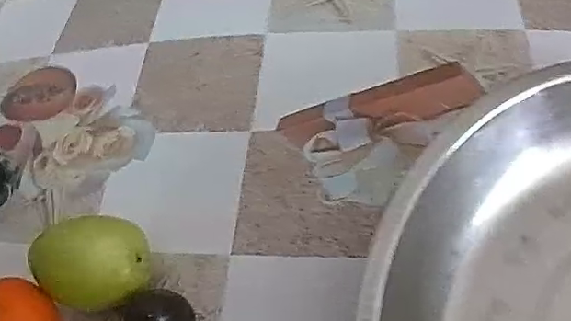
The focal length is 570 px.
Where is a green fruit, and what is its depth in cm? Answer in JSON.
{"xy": [92, 261], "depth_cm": 19.8}
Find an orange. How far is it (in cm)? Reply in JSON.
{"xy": [10, 311], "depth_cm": 19.5}
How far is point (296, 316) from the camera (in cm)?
20.7
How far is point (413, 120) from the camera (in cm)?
24.1
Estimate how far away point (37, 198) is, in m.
0.26
